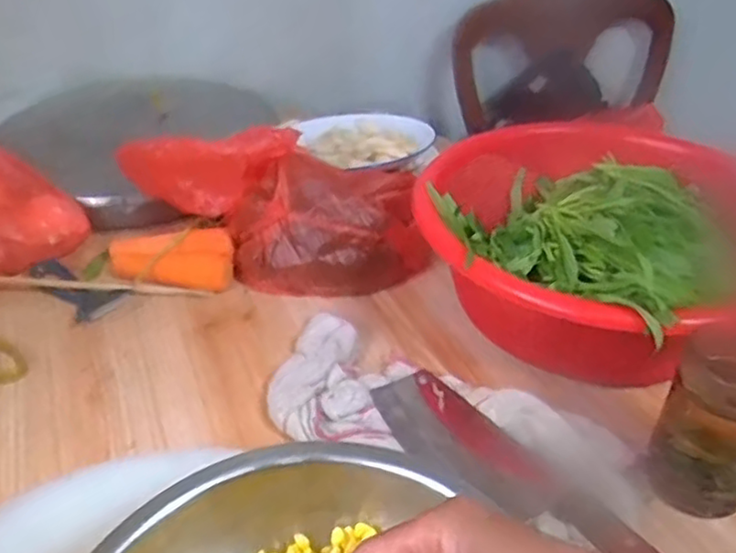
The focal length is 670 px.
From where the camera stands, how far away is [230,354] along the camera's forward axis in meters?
0.68

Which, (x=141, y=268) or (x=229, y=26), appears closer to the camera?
(x=141, y=268)

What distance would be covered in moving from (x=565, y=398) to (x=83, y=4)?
102.8 centimetres

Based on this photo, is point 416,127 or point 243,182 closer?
point 243,182

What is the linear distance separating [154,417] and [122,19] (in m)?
0.83

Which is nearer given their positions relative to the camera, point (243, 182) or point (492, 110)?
point (243, 182)

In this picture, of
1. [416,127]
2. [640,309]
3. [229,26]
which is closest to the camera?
[640,309]

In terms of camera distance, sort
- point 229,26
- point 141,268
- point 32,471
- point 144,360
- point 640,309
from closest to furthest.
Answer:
point 640,309 < point 32,471 < point 144,360 < point 141,268 < point 229,26

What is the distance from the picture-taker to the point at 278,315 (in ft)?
2.38

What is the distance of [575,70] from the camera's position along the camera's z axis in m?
1.19

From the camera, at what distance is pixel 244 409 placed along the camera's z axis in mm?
616

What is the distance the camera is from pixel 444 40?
1.23 meters

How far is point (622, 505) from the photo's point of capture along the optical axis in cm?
50.8

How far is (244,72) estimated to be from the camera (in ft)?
4.09

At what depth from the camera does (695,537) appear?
50.1 centimetres

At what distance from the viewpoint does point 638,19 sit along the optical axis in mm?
1220

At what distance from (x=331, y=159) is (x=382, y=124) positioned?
0.11 m

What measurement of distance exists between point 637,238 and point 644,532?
23.2cm

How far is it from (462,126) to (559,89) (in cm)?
18.9

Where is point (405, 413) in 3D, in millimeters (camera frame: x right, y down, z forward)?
(33, 120, 583)

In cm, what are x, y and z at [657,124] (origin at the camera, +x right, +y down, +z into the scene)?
(49.3, -25.8, 113.2)

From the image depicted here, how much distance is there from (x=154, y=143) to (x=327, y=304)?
0.838 feet

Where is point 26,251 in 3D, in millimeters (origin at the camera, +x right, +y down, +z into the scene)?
(-401, -30, 780)
